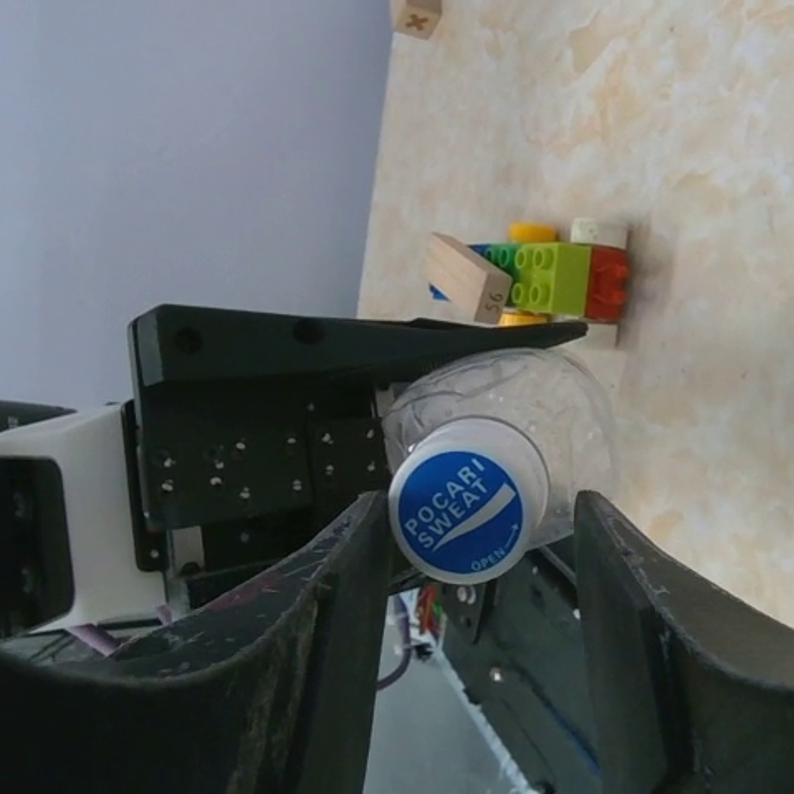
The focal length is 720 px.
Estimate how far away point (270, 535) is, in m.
0.22
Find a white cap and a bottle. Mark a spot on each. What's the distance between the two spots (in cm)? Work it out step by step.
White cap: pixel (470, 475), depth ≈ 13.6 cm
Bottle: pixel (500, 425), depth ≈ 15.0 cm
Offset across the image ≈ 1.1 cm
Depth offset = 15.0 - 13.6 = 1.4 cm
Total distance = √(offset across the image² + depth offset²) = √(1.1² + 1.4²) = 1.8 cm
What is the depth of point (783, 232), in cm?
26.9
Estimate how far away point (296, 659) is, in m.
0.07
